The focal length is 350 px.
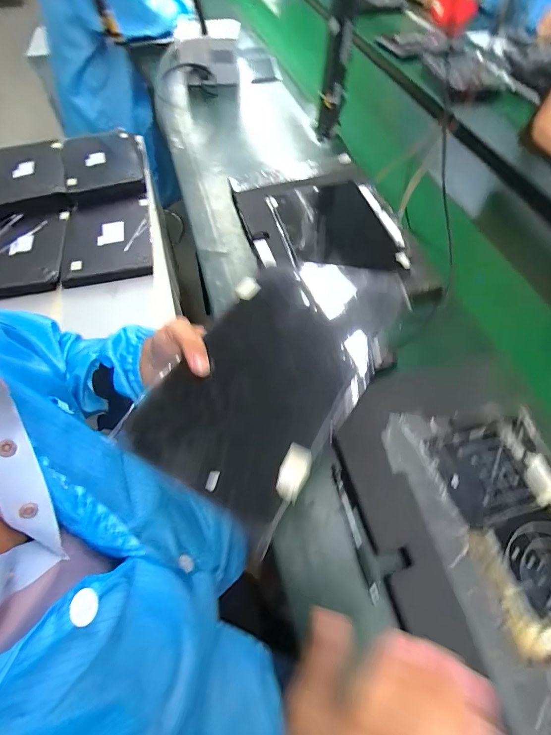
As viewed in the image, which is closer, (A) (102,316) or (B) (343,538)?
(B) (343,538)

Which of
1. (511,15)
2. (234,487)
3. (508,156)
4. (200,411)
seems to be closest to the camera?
(234,487)

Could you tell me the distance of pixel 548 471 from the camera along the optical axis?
0.392m

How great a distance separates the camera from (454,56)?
103.4 cm

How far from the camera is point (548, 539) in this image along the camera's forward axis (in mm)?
357

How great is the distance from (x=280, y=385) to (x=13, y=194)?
0.861 m

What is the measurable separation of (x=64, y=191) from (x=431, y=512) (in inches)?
37.98

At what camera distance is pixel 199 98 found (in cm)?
92.8

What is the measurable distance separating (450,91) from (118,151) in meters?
0.933

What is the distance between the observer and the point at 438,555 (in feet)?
1.158

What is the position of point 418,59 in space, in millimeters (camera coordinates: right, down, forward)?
(425, -913, 1035)

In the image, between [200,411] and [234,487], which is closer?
[234,487]

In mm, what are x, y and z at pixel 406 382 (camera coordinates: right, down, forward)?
(171, 19, 455)

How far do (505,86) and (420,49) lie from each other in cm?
28.1

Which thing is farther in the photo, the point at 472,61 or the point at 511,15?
the point at 511,15

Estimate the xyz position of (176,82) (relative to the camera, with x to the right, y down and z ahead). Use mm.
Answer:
(-264, -762, 932)

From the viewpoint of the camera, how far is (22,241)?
0.743 metres

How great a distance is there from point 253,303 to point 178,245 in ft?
4.680

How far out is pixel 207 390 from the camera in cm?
31.4

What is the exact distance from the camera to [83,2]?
94.5cm

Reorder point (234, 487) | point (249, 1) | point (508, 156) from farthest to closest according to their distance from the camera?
1. point (249, 1)
2. point (508, 156)
3. point (234, 487)

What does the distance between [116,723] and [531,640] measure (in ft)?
1.168

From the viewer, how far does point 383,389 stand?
0.447 meters
